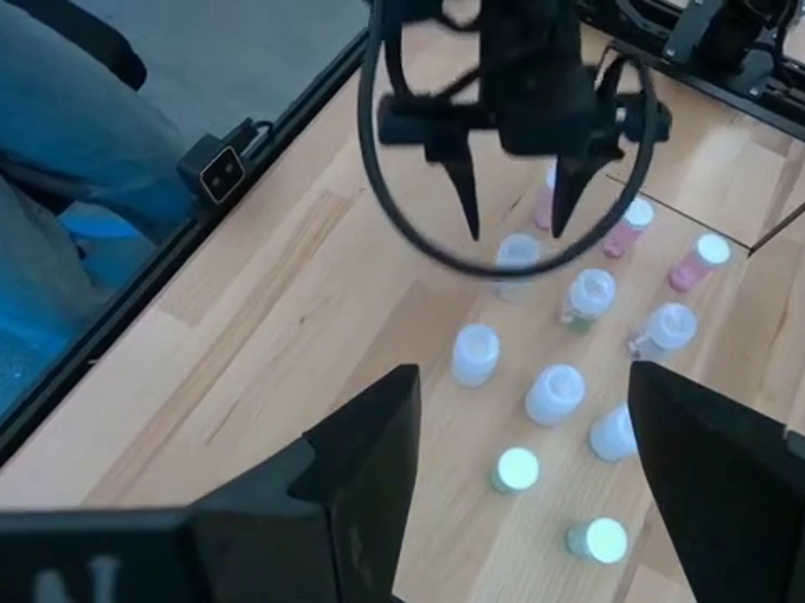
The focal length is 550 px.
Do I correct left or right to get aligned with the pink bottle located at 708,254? right
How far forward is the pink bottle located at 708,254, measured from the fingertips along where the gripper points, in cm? about 32.8 centimeters
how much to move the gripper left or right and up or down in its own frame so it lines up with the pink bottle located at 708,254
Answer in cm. right 17.3 centimeters and down 6.1 centimeters
